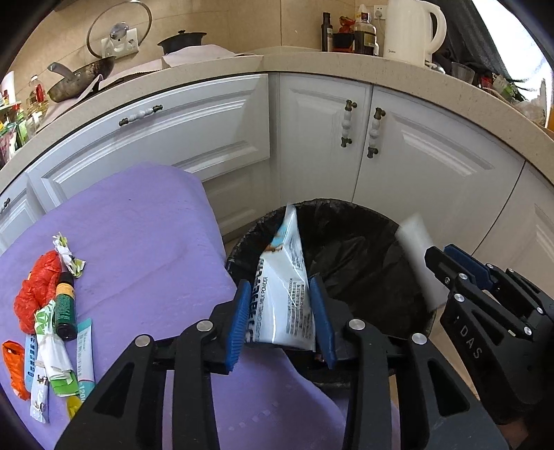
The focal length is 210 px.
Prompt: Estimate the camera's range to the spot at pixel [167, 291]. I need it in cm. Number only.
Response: 13.9

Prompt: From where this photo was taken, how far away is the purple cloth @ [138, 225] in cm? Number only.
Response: 19.2

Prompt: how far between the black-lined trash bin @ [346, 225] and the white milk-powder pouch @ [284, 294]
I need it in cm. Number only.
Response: 25.9

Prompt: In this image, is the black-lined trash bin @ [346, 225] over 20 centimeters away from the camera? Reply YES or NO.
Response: YES

